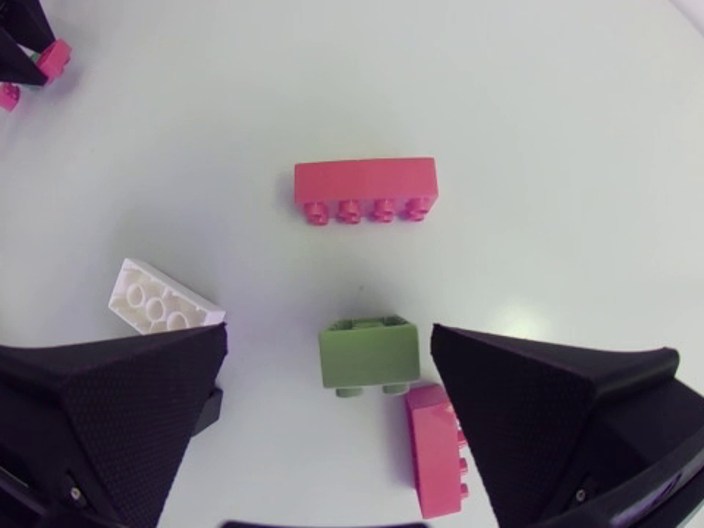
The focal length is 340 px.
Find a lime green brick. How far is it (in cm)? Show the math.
Pixel: (367, 345)
Edge pixels: (321, 359), (418, 352)
Size in the image = √((418 − 321)² + (359 − 352)²) = 97 px
Physical size ≈ 3.1 cm
Depth = focal length × physical size ÷ size in the image = 340 × 3.1 ÷ 97 = 10.9 cm
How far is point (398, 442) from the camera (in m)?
0.15
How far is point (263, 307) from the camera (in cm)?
17.0
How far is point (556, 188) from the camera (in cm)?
16.2
